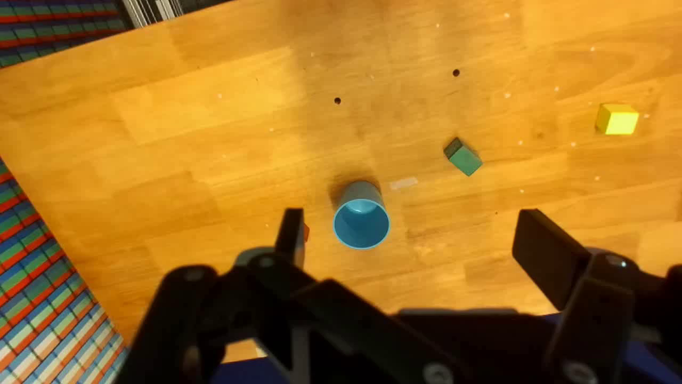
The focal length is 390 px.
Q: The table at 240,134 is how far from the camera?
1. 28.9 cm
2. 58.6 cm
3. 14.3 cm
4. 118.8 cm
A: 2. 58.6 cm
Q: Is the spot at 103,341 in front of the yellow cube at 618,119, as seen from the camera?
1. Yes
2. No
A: 2. No
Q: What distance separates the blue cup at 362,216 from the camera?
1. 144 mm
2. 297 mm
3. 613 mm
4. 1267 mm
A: 3. 613 mm
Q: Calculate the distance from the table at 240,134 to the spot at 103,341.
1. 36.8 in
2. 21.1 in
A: 2. 21.1 in
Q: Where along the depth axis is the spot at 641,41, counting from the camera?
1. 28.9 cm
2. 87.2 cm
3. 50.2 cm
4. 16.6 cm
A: 3. 50.2 cm
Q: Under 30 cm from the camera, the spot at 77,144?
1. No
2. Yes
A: 1. No
